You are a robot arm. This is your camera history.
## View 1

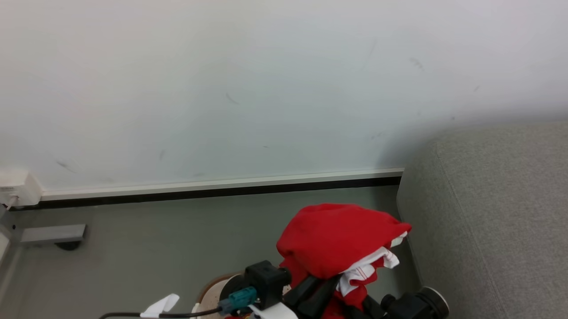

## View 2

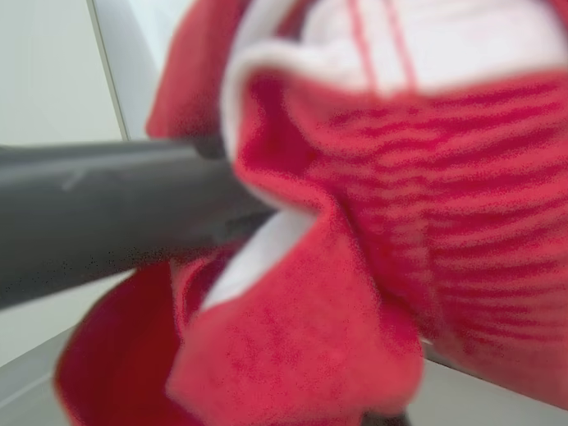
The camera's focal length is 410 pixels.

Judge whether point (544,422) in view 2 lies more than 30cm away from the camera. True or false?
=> true
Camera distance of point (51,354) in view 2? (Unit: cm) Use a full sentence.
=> By my estimate, point (51,354) in view 2 is 81.5cm from the camera.
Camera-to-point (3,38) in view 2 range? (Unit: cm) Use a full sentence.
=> Seen from the camera, point (3,38) in view 2 lies at a depth of 69.3cm.
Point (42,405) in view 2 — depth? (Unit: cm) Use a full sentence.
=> The estimated depth of point (42,405) in view 2 from the camera is 78.6cm.
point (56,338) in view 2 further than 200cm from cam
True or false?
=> false
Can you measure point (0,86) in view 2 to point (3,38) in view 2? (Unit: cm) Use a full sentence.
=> The straight-line distance between point (0,86) in view 2 and point (3,38) in view 2 is 7.2cm.
